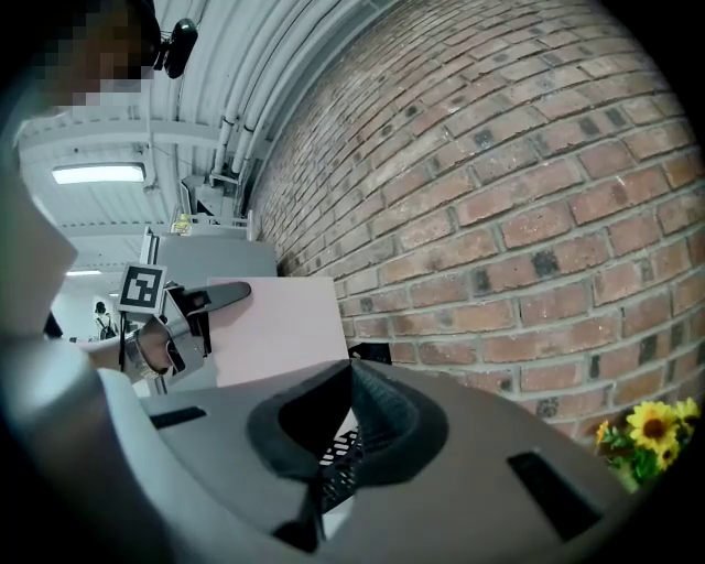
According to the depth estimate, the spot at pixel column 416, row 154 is 289 millimetres from the camera.
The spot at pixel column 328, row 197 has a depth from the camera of 517 millimetres.
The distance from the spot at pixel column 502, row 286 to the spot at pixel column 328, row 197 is 524 millimetres.
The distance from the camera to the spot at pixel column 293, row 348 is 255 millimetres.
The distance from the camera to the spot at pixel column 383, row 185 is 359 millimetres.
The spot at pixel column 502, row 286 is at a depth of 203 millimetres.
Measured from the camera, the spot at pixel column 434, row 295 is 288 millimetres away.
